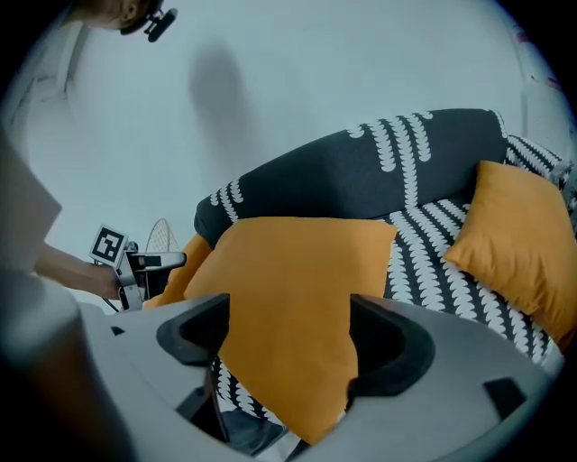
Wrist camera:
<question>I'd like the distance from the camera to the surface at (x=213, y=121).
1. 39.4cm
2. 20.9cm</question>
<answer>1</answer>
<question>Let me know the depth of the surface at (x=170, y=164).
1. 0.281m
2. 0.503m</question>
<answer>2</answer>
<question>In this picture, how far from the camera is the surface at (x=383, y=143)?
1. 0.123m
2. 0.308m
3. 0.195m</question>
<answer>2</answer>
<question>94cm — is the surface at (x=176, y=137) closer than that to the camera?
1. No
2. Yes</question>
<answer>2</answer>
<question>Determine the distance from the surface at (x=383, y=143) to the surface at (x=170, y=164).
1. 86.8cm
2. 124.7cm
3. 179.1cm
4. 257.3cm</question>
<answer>1</answer>
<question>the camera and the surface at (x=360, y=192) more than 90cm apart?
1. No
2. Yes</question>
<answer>1</answer>
